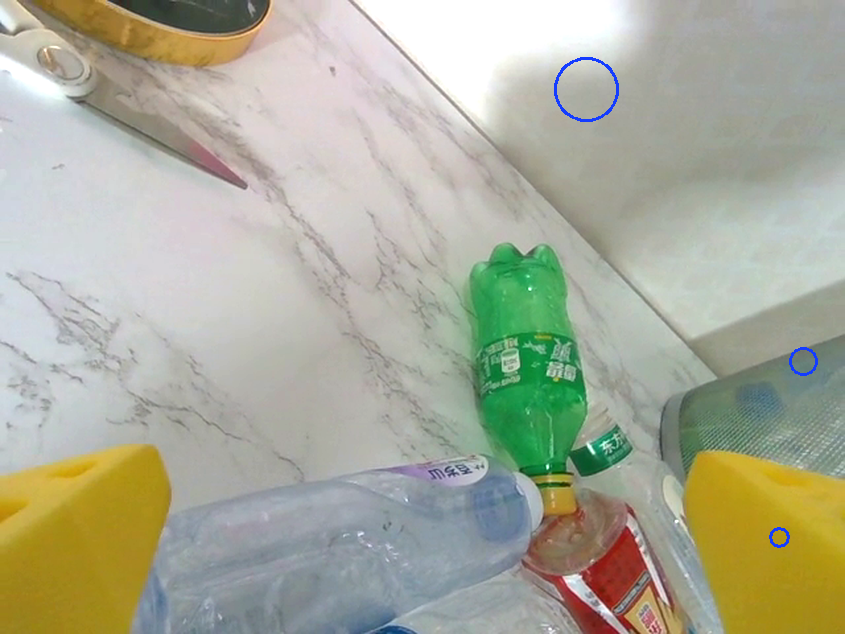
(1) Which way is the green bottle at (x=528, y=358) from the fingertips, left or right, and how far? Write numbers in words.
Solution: Two inches to the right.
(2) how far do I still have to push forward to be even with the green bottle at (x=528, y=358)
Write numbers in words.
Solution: Seven inches.
